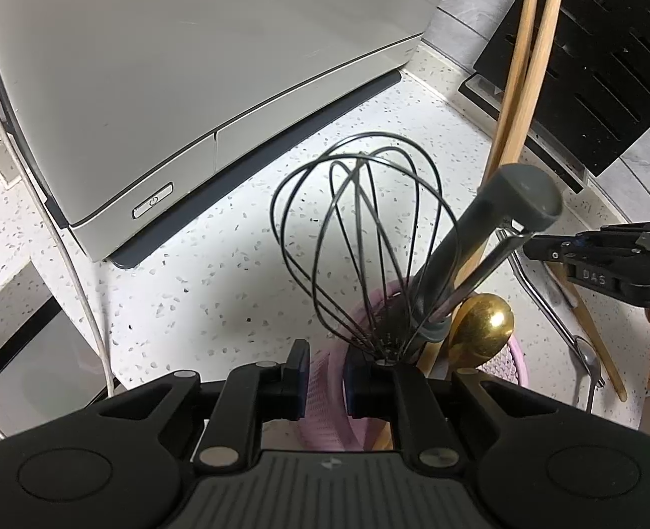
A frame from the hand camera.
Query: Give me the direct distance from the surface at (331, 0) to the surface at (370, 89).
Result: I get 0.173 m.
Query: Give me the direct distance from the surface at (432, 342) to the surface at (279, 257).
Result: I get 0.140 m.
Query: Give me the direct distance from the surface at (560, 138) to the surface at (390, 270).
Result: I get 0.212 m.
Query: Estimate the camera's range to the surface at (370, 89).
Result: 0.343 m, roughly.
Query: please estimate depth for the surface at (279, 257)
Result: Maybe 0.242 m.
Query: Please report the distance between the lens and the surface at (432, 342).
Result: Approximately 0.124 m.
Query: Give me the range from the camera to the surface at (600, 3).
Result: 0.175 m.
